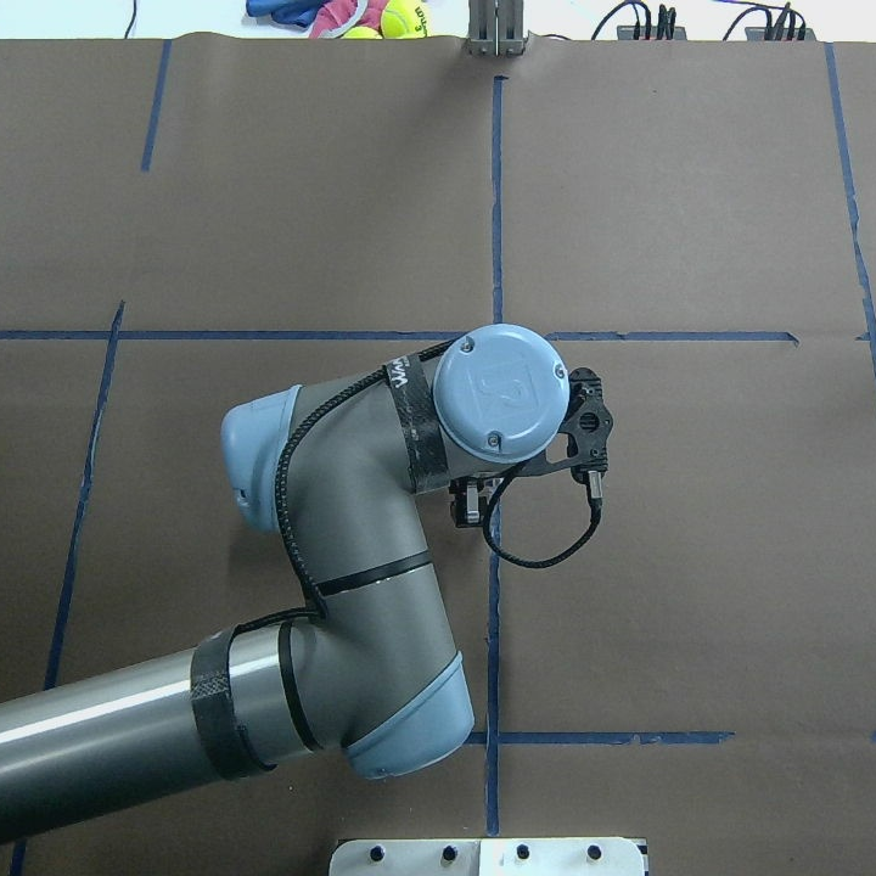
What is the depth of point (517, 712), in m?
0.76
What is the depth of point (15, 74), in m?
1.02
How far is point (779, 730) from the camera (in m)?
0.76
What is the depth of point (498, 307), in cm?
91.1
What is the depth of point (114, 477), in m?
0.83
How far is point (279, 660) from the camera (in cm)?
45.9
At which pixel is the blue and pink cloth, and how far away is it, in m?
(327, 20), 1.165 m
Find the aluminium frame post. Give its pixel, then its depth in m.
(495, 27), 0.992 m
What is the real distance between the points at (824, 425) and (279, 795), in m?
0.62
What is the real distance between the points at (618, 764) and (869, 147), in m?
0.74
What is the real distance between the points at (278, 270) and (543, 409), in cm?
57.8
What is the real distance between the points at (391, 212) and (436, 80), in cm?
19.4
